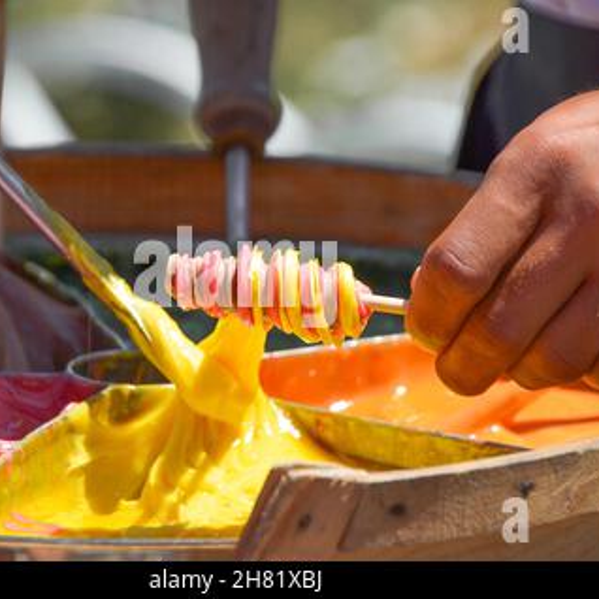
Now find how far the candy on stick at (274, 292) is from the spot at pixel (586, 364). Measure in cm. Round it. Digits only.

11

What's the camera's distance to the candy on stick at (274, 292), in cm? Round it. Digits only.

87

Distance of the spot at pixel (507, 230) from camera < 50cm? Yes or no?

no

